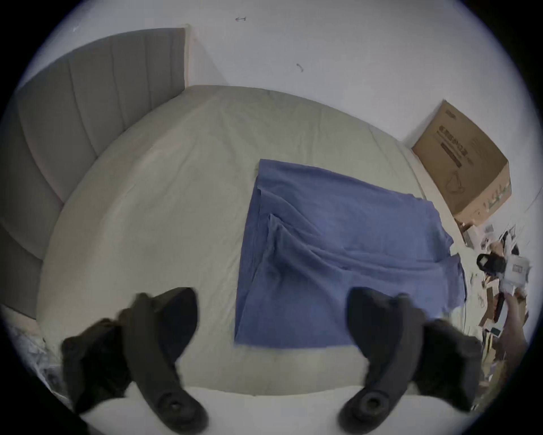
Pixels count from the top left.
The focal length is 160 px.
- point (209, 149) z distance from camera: 309 mm
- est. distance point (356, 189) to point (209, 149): 337 mm
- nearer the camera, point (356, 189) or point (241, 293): Point (241, 293)
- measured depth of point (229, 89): 585 mm
